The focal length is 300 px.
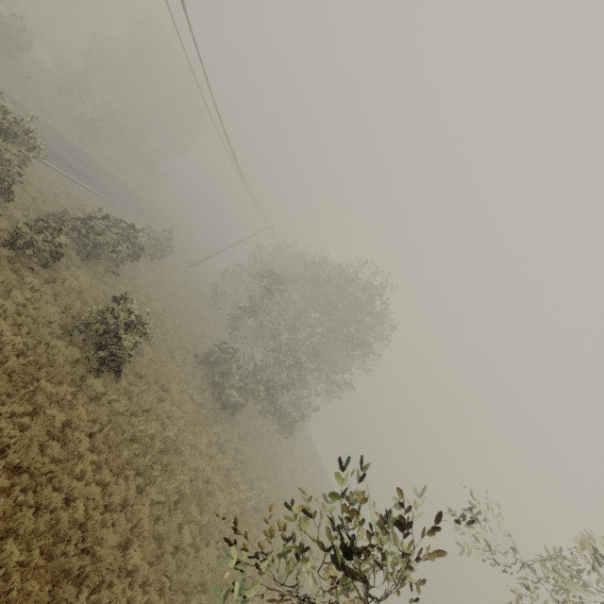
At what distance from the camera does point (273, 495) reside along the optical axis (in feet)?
62.4

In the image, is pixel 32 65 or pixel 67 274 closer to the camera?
pixel 67 274

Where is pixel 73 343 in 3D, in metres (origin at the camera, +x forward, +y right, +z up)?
(12.13, -9.19, -1.65)

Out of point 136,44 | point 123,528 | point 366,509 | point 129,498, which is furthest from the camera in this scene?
point 366,509

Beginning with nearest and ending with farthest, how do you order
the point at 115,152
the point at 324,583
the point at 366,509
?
the point at 324,583 → the point at 115,152 → the point at 366,509

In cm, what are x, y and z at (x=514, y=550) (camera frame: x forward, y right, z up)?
(484, 341, -399)

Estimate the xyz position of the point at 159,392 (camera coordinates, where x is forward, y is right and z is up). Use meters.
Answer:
(15.77, -7.47, -4.71)

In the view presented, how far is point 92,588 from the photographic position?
759cm

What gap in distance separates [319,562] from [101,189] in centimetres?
3343

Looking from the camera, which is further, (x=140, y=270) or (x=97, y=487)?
(x=140, y=270)

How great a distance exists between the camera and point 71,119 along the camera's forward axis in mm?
31781

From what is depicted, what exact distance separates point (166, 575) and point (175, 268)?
27006mm

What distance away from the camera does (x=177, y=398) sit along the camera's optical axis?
16.1 meters

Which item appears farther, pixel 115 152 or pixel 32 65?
pixel 115 152

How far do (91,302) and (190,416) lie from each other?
7.54 meters

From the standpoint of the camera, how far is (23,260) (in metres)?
12.1

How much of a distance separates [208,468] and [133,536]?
5281 millimetres

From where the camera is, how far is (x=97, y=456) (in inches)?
395

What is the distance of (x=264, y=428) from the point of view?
26.5 m

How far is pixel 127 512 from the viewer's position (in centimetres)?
965

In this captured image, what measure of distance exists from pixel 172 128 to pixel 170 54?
865 centimetres
